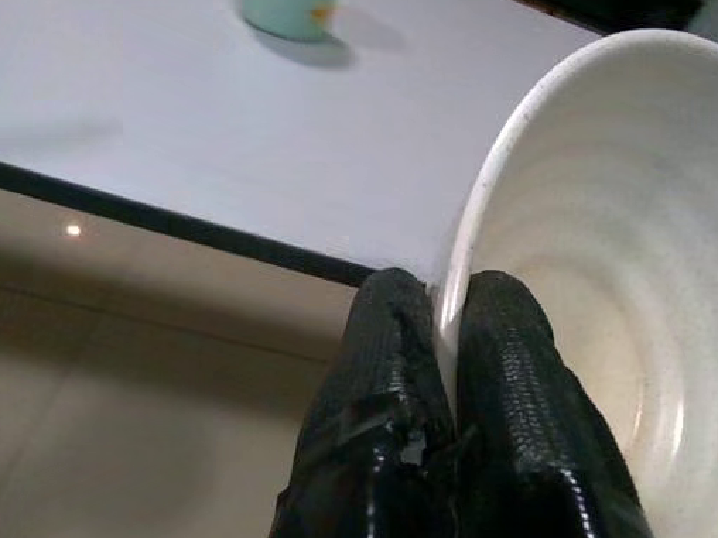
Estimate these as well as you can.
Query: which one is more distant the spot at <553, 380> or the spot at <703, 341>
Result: It's the spot at <703, 341>.
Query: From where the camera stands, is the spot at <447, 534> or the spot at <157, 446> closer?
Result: The spot at <447, 534> is the nearer one.
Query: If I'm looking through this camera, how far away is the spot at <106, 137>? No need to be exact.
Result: 30 centimetres, roughly.
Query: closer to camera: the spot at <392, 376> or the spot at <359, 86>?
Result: The spot at <392, 376> is the nearer one.
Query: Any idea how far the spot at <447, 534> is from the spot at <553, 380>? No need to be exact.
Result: They're about 2 centimetres apart.
